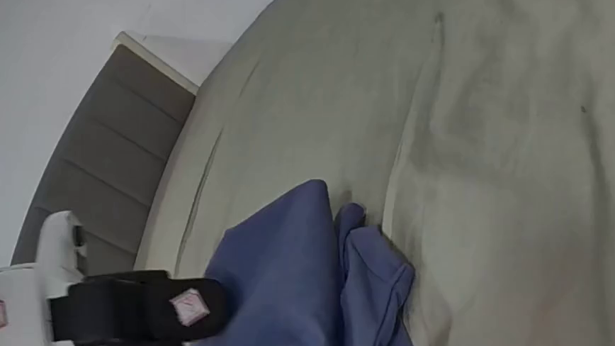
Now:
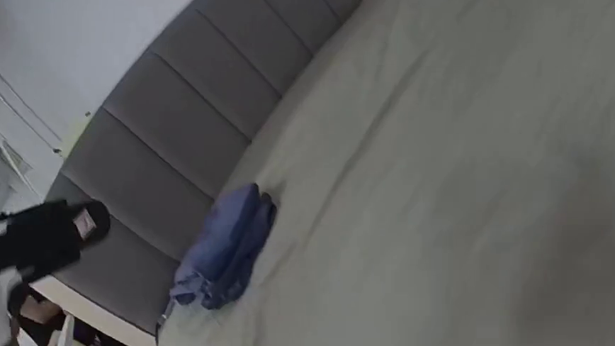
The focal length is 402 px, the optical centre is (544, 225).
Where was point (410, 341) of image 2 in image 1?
hidden
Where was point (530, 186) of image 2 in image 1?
[264, 199]
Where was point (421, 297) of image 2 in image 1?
hidden
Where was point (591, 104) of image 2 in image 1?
[298, 120]
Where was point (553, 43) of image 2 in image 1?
[287, 84]
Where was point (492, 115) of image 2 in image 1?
[250, 159]
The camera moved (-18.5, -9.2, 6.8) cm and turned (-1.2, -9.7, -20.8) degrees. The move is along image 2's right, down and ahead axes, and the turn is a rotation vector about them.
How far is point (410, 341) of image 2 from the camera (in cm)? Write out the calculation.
In image 1: hidden, so can't triangulate
Estimated depth ~ 28.8 cm
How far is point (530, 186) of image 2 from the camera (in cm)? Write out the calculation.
In image 1: (264, 199)
Lens distortion: too large to triangulate
Estimated depth ~ 32.1 cm
